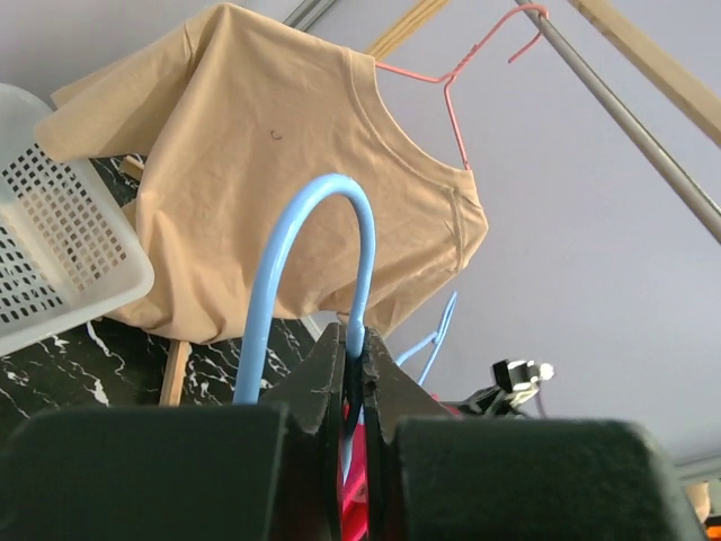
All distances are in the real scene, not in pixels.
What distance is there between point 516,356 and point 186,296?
58.3 cm

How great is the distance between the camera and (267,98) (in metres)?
0.430

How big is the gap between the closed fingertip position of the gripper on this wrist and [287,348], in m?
0.646

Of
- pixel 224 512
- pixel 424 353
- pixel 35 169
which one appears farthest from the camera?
pixel 424 353

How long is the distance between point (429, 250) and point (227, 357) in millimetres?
338

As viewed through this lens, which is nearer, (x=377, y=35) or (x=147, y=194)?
(x=147, y=194)

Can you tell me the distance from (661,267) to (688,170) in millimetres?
153

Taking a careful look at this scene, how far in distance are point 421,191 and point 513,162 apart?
0.905 feet

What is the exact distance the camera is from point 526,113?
68.8 cm

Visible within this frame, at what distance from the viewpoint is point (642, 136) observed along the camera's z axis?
593mm

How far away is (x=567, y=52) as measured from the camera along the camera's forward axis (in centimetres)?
61.0

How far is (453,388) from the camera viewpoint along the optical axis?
2.881 ft

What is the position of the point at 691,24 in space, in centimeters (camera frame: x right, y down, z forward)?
(46.2, -35.1, 61.2)

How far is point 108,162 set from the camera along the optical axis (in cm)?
65.3

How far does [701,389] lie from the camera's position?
734 mm

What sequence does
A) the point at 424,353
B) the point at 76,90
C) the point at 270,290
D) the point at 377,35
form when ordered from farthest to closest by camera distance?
the point at 424,353 > the point at 377,35 > the point at 76,90 > the point at 270,290

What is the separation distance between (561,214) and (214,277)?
55.0cm

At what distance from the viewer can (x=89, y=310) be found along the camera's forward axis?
1.347ft

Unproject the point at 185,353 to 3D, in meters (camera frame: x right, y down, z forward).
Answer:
(-0.222, 0.099, 0.549)

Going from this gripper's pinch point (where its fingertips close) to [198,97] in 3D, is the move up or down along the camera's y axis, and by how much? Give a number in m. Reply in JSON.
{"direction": "up", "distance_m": 0.189}

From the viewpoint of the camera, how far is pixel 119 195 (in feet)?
2.103

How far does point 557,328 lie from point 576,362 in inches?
2.96

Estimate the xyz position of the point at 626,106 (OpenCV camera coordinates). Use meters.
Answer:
(0.380, -0.241, 0.623)

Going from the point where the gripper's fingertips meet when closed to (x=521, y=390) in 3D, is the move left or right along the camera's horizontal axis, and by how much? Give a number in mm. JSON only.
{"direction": "right", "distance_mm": 189}

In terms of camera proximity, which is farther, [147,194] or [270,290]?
[147,194]

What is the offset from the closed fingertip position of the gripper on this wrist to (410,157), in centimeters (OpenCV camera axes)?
(5.6, -14.9, 33.7)

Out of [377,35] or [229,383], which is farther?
[377,35]
